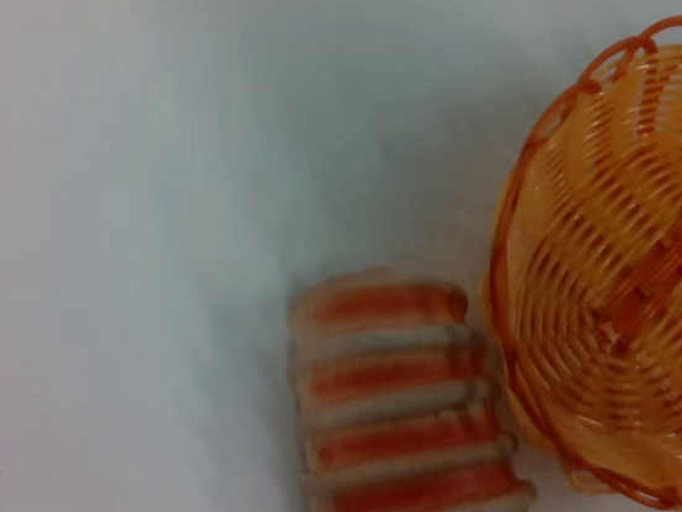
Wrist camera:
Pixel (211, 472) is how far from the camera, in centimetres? That's 20.7 centimetres.
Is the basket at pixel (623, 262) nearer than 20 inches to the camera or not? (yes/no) Yes
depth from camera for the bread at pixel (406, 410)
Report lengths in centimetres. I'd say 19.0 centimetres.
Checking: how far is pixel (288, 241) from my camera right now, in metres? Looks like 0.238 metres.
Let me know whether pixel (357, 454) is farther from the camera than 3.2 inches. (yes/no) Yes
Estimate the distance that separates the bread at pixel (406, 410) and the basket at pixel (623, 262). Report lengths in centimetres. Straight line: 10.6 centimetres.
